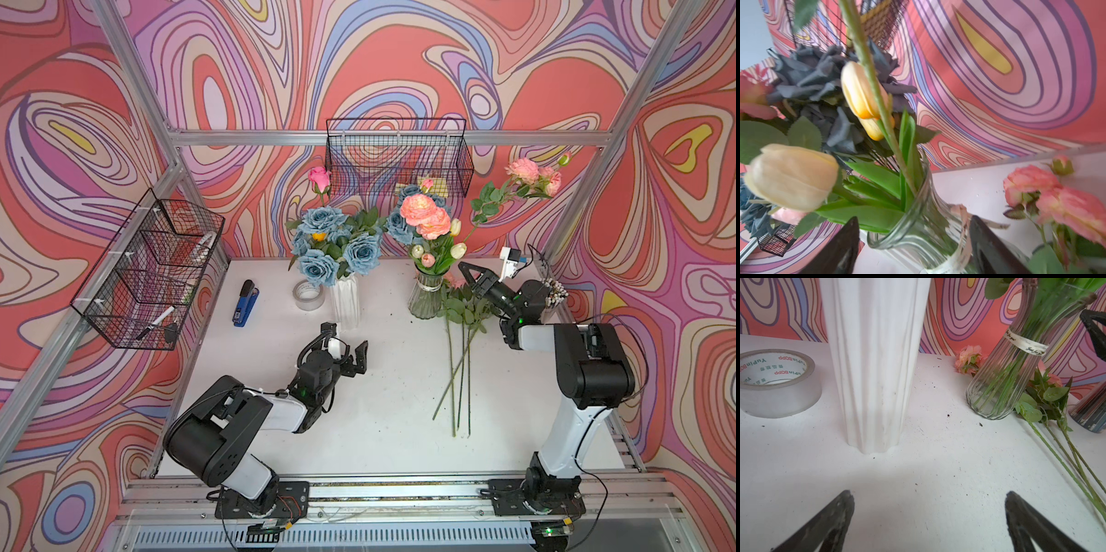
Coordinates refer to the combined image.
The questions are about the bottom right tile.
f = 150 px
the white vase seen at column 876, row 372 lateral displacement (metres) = 0.04 left
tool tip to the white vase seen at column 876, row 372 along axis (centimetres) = 7
